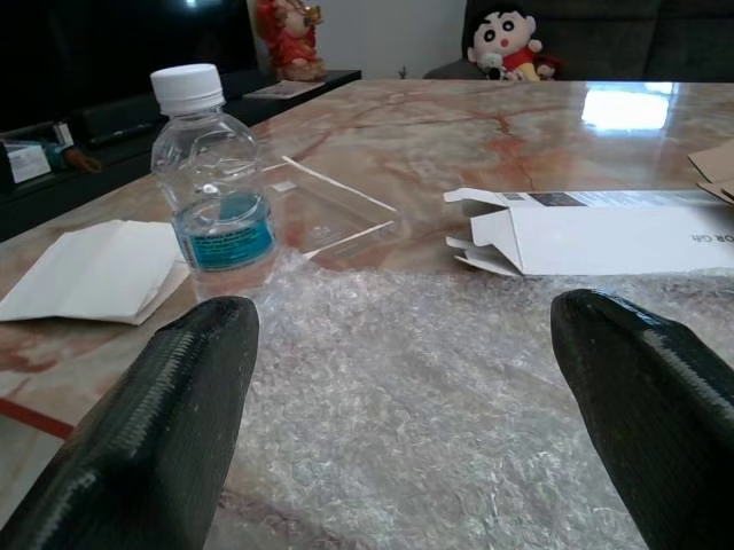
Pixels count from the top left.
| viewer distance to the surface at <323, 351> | 8.6 in |
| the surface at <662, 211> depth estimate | 12.0 in |
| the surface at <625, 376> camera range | 2.9 in |
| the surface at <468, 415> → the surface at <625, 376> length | 4.6 in |
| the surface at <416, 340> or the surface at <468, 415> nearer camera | The surface at <468, 415> |
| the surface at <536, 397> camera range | 7.5 in |
